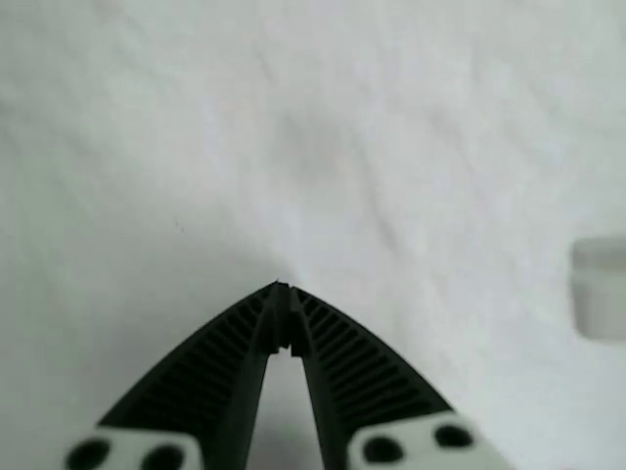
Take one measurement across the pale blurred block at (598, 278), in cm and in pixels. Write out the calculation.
Actual size ≈ 3.0 cm
Edges: (598, 238), (598, 340)
Apparent size = 340 − 238 = 102 px
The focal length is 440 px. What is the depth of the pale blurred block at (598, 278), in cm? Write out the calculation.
Depth = focal length × actual size / apparent size = 440 × 3.0 / 102 = 12.9 cm
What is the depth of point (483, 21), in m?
0.110
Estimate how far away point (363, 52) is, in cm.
11.5
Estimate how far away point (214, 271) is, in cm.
13.4
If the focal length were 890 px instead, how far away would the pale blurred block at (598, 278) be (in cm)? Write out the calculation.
Depth = focal length × actual size / apparent size = 890 × 3.0 / 102 = 26.2 cm
